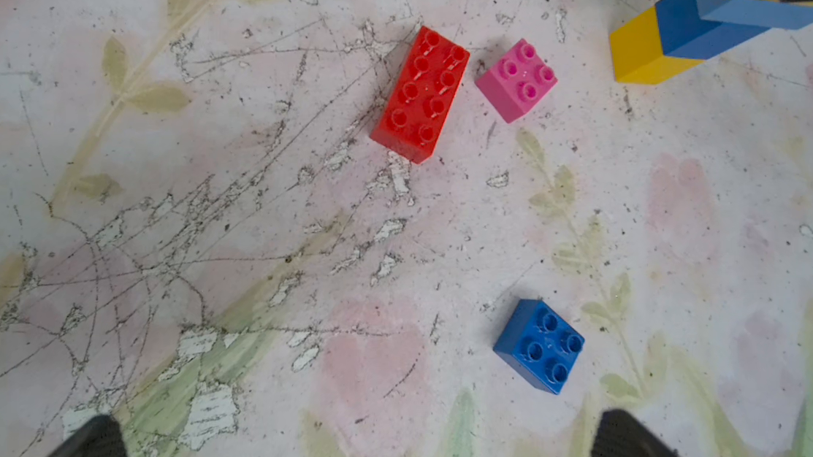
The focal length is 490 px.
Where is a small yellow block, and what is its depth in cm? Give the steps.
Position in the image: (640, 61)
Opposite edges: (628, 22), (665, 79)
Size in pixels = sqrt((665 - 628)^2 + (79 - 22)^2) = 68 px
True size ≈ 4.1 cm
Distance = focal length * true size / size in pixels = 490 * 4.1 / 68 = 29.5 cm
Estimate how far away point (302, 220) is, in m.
0.252
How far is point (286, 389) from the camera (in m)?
0.233
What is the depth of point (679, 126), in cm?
32.5
